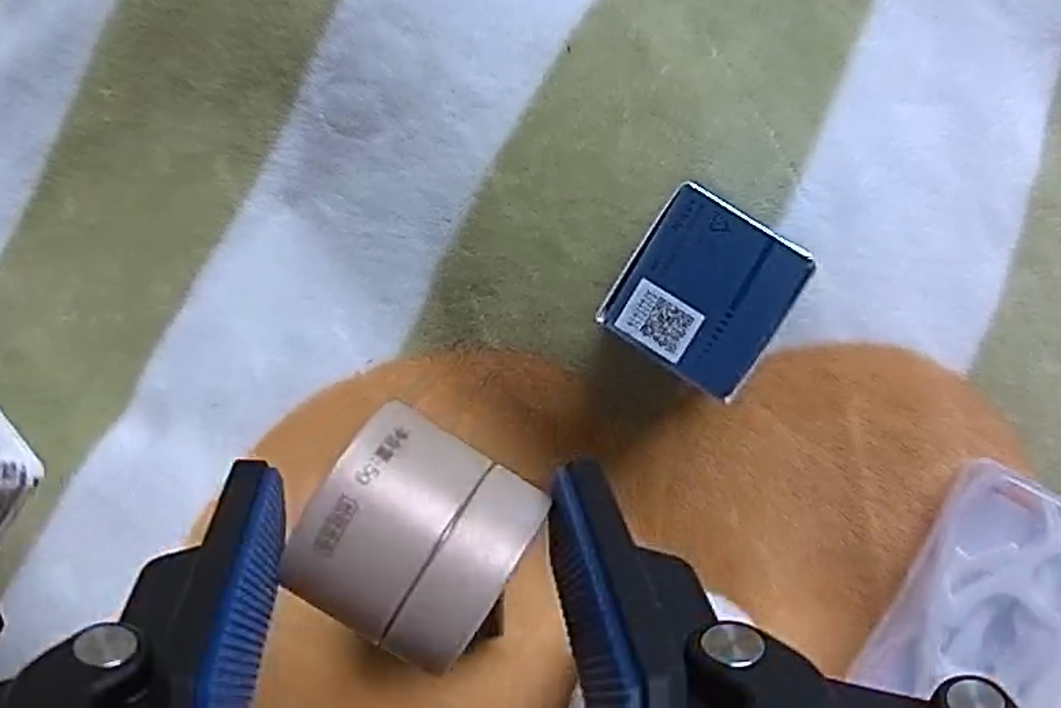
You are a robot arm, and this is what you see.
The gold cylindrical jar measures 2.9 centimetres across.
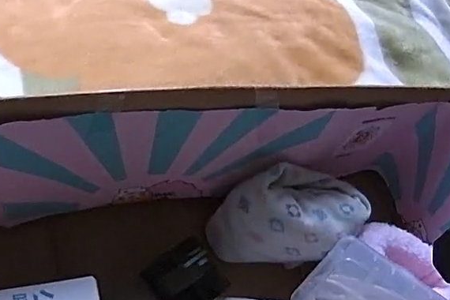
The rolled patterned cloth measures 5.3 centimetres across.
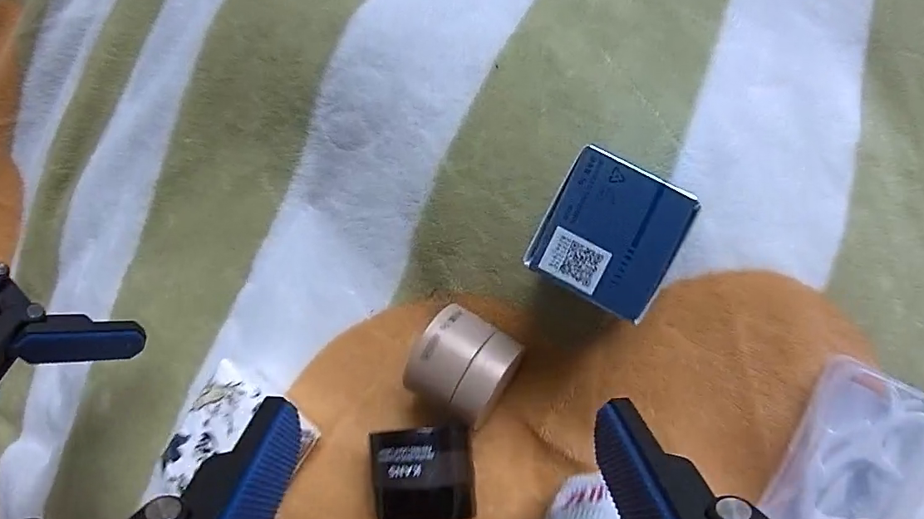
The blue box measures 3.5 centimetres across.
